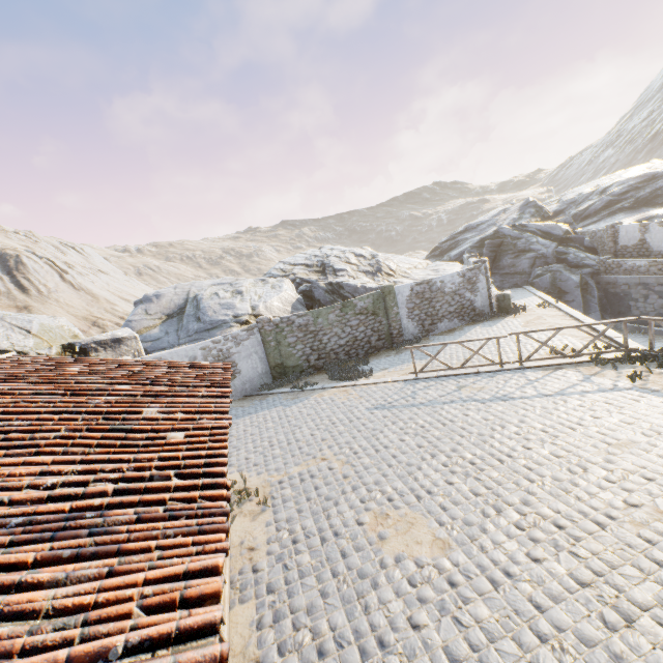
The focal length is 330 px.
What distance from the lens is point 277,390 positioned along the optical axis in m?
14.7

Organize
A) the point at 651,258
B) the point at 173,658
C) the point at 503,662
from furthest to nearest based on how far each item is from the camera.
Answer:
the point at 651,258 > the point at 503,662 > the point at 173,658

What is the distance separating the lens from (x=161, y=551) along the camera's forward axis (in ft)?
7.14

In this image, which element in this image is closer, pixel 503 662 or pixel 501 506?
pixel 503 662

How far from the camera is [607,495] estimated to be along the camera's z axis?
220 inches

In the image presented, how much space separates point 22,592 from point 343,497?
595 cm

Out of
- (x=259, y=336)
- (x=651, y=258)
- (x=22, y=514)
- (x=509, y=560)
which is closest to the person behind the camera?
(x=22, y=514)

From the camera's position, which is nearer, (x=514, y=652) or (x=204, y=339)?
(x=514, y=652)

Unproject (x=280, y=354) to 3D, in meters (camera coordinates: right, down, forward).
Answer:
(-2.41, 1.09, 15.57)

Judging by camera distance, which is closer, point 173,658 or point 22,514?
point 173,658

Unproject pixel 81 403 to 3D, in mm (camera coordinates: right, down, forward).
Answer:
(-3431, 988, 4547)

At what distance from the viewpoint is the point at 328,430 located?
1010 cm

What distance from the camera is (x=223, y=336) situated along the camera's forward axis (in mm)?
14547

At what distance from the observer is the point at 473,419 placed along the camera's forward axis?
348 inches

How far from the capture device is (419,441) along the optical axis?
27.6 ft

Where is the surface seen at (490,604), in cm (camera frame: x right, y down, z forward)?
(211, 362, 439)

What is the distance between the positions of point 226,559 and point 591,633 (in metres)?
5.37

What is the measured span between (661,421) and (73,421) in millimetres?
10651

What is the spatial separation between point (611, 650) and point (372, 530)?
3.33 m

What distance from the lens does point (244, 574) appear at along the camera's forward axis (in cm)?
575

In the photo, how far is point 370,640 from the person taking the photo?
14.1 ft

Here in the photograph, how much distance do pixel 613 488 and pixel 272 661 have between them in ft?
19.7

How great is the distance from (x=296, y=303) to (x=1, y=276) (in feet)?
102
